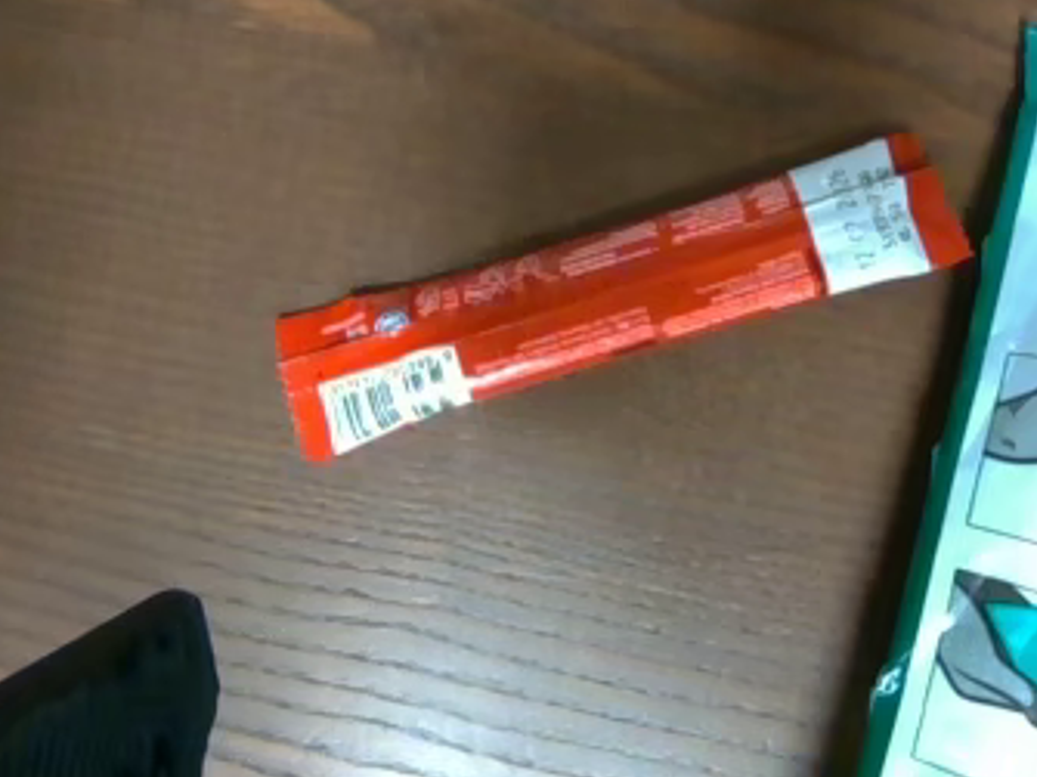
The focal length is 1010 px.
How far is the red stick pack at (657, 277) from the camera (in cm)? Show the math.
Actual size: about 15.8 cm
Opposite edges: (285, 394), (941, 189)
Size in pixels = sqrt((941 - 285)^2 + (394 - 189)^2) = 687 px
Distance = focal length * actual size / size in pixels = 1010 * 15.8 / 687 = 23.2 cm
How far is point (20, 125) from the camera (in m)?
0.237
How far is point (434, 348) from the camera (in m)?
0.229
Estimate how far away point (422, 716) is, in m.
0.226
